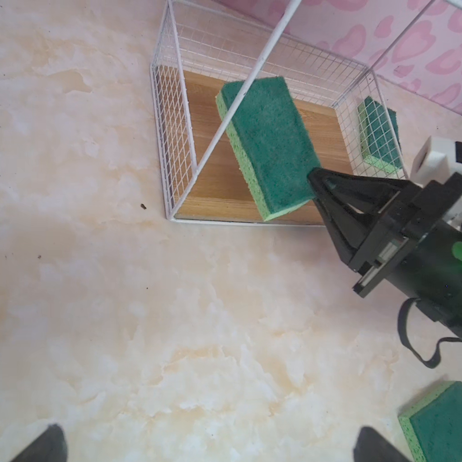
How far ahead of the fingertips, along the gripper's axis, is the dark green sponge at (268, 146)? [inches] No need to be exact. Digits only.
10

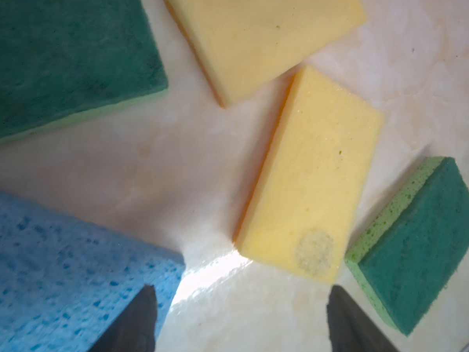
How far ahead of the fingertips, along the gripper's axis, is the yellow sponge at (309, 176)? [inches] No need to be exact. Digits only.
3

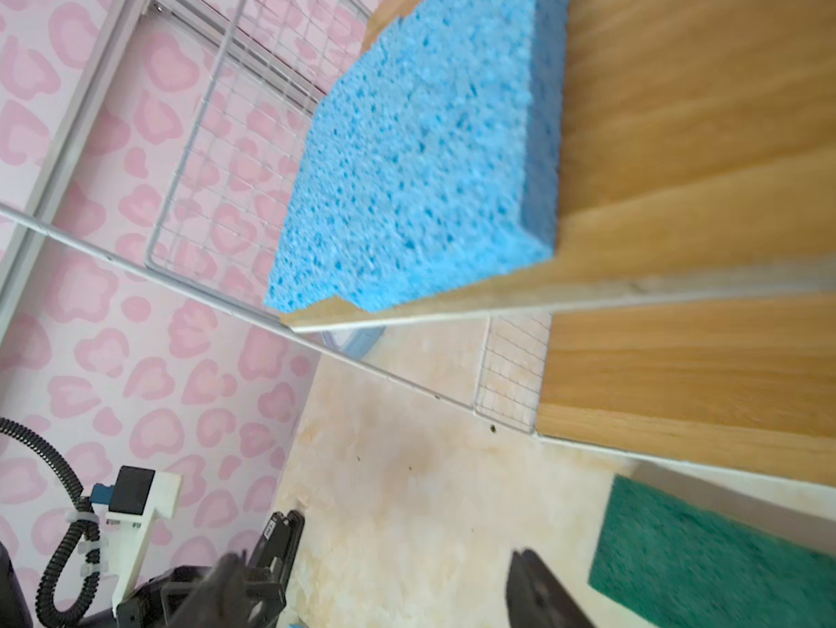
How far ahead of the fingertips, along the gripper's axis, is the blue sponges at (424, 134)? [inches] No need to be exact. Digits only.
4

